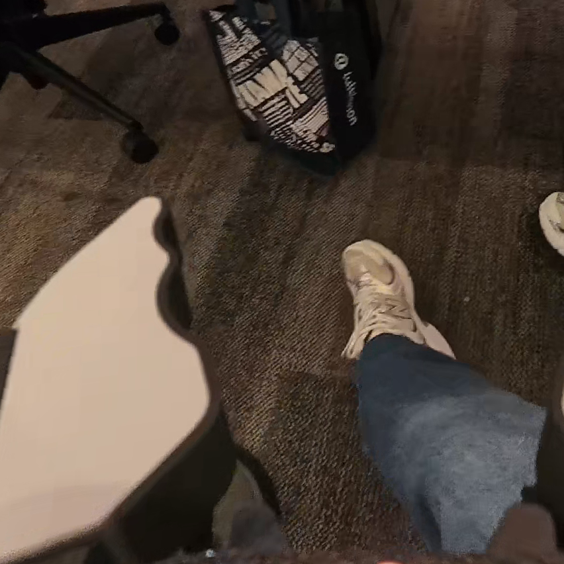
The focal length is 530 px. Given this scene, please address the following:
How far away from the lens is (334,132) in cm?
91.1

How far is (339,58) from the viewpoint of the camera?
80.1 centimetres

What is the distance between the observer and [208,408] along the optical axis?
0.077 metres

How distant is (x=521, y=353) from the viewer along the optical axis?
792mm

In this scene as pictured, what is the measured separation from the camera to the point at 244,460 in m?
0.841

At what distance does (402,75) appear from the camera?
3.706 ft

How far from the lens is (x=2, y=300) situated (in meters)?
1.130

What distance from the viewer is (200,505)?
0.079 metres

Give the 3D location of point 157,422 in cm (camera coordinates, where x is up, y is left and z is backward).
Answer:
(-1.8, 1.5, -7.7)

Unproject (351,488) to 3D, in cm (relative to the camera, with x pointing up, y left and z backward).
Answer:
(-29.1, -10.7, -78.8)

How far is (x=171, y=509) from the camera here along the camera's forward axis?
0.073 metres

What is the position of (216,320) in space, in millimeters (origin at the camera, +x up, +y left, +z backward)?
(-61, 103, -977)
